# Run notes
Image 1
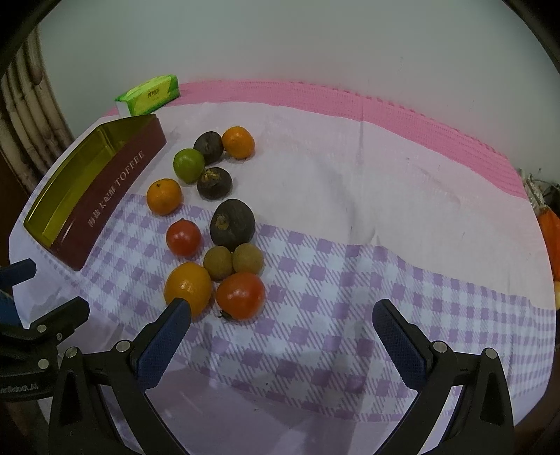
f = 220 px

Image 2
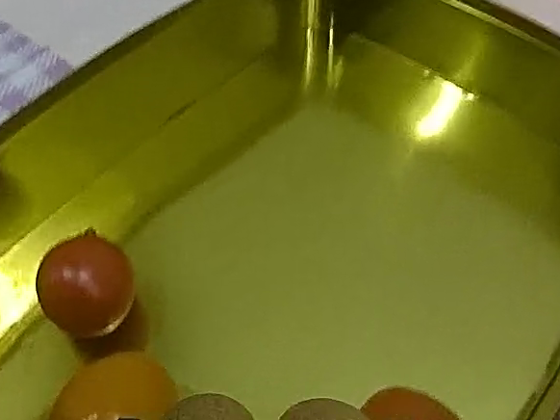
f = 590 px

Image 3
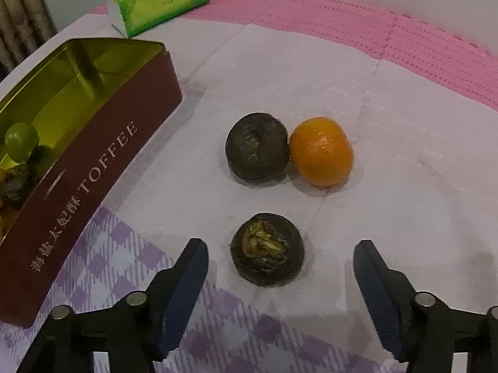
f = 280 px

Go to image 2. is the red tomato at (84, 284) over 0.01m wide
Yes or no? yes
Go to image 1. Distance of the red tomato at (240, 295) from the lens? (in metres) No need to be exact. 0.13
